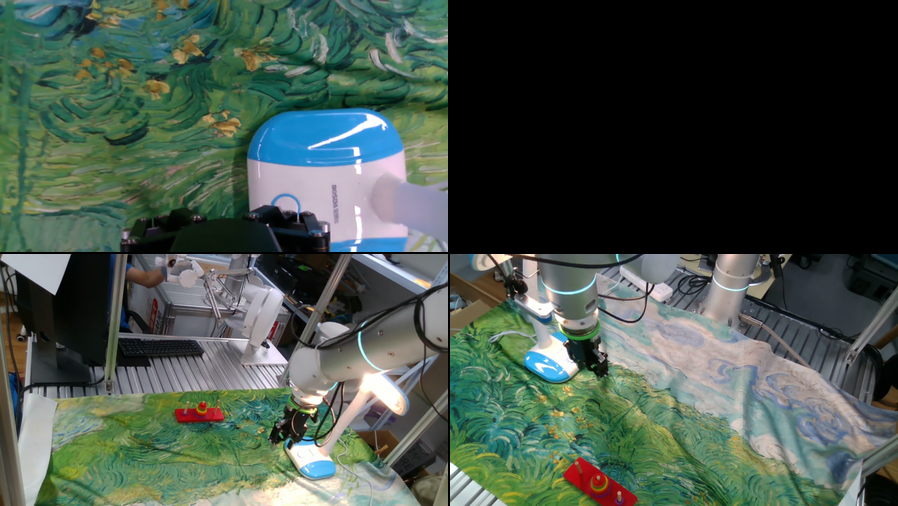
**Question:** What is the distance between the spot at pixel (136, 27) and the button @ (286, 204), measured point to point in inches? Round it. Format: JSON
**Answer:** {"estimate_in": 8}

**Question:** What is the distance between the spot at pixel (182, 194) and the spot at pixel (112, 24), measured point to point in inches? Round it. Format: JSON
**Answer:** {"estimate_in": 7}

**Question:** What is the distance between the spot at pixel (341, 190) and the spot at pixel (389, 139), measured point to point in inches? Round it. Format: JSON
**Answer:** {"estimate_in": 3}

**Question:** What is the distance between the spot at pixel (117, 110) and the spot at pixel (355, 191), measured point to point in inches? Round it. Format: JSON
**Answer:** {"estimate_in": 9}

